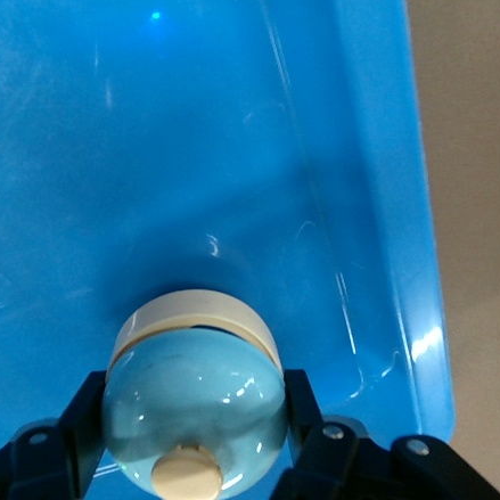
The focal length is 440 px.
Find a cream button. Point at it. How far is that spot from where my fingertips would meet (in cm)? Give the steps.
Where the fingertips would meet: at (196, 388), depth: about 16.4 cm
Cream button: at (188, 475), depth: about 11.4 cm
Ahead = object depth - fingertip depth = 11.4 - 16.4 = -5.0 cm
Right of the fingertips: about 0.1 cm
Down from the fingertips: about 0.5 cm
Distance = sqrt(ahead^2 + right^2 + down^2) = sqrt((-5.0)^2 + 0.1^2 + 0.5^2) = 5.0 cm
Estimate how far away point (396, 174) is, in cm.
10.8
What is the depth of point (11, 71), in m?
0.117
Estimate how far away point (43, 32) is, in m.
0.113
